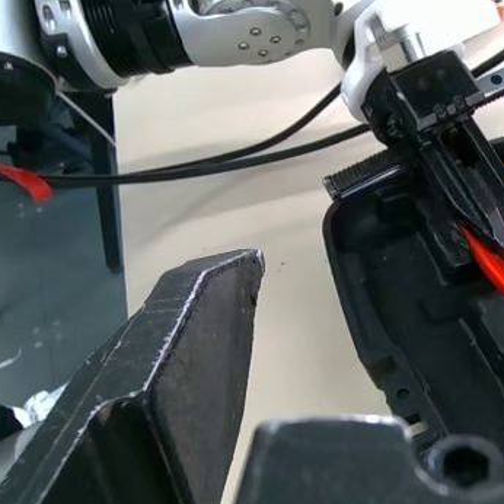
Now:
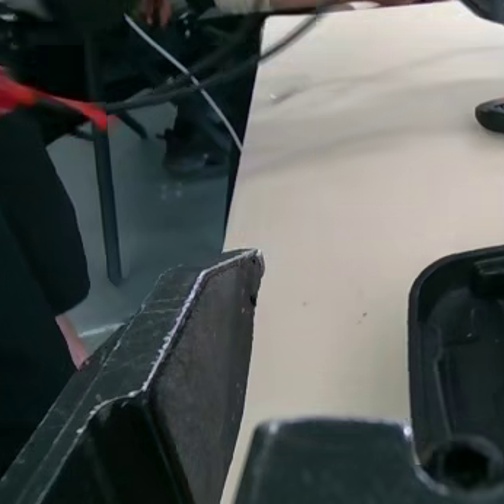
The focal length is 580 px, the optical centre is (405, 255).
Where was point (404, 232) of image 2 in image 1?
[301, 180]
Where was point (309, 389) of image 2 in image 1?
hidden
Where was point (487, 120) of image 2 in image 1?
hidden
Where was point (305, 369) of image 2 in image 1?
hidden
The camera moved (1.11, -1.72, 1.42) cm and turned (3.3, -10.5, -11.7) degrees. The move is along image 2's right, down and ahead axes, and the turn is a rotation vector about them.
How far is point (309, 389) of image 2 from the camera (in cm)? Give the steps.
Same point in image 1: hidden, so can't triangulate
Estimated depth ≈ 27.1 cm
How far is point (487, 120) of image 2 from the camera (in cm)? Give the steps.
Same point in image 1: hidden, so can't triangulate
Estimated depth ≈ 41.2 cm
